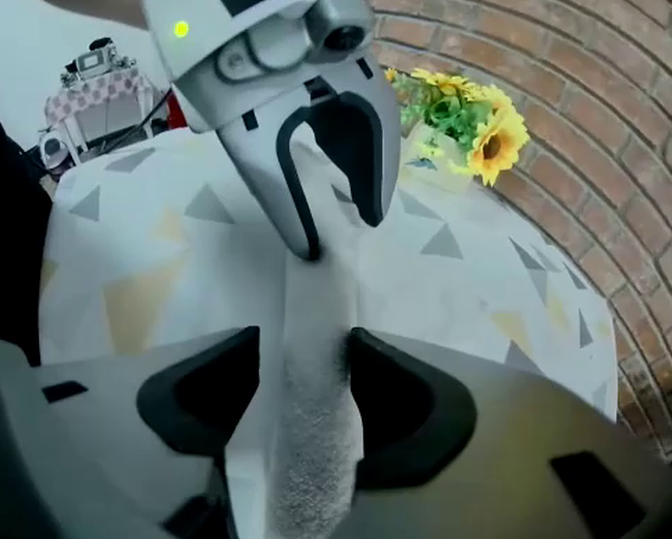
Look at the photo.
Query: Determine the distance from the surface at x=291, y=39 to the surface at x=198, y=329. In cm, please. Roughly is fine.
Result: 17 cm.
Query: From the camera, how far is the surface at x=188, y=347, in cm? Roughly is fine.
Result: 12 cm.
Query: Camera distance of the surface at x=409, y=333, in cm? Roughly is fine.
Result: 16 cm.
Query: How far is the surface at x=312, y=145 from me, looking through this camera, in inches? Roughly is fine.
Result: 12 in.
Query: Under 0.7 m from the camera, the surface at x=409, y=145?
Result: Yep.
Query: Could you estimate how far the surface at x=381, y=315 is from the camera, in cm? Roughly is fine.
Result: 16 cm.
